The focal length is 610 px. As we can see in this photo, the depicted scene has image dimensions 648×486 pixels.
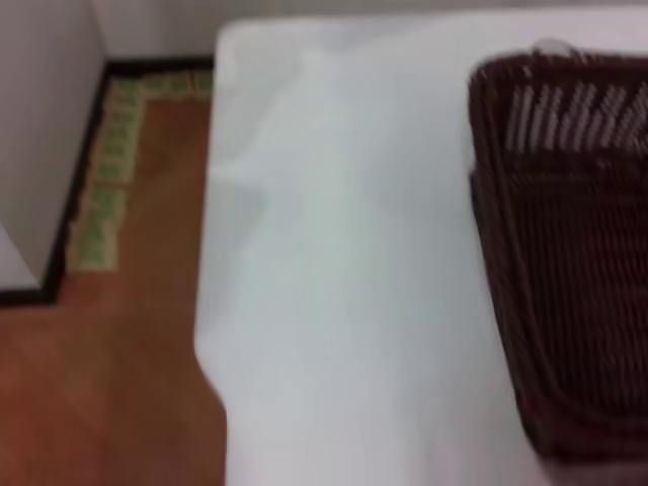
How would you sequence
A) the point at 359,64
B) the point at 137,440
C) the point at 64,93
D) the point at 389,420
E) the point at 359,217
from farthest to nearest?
the point at 64,93, the point at 137,440, the point at 359,64, the point at 359,217, the point at 389,420

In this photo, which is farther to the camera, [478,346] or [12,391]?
[12,391]

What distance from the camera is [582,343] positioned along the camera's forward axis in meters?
0.400

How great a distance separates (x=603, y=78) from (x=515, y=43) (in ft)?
0.604

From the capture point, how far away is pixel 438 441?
0.362 metres

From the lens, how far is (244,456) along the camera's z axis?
0.357 meters

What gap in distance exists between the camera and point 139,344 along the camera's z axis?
3.745 feet

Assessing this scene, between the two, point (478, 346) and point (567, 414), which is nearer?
point (567, 414)

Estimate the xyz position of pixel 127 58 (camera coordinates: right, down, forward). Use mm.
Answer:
(-486, -444, 1474)

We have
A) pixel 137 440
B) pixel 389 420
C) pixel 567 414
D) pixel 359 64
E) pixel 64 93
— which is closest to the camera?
pixel 567 414

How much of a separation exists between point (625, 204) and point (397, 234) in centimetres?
17.6

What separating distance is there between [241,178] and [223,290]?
0.352ft

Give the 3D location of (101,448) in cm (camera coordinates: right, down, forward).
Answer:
(-37.9, 33.7, 102.4)

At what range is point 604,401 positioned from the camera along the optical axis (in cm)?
37.6

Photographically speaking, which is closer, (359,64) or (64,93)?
(359,64)

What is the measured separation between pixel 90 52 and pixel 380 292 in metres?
1.234

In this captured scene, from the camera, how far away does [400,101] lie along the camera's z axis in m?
0.552

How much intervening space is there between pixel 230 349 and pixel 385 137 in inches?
9.10

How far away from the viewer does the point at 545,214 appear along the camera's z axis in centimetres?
46.5

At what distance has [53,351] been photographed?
3.722 ft

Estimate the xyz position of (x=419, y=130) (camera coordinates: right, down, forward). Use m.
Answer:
(0.076, -0.098, 0.528)

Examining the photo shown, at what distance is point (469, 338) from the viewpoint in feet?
1.325

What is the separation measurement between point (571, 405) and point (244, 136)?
34.3 centimetres
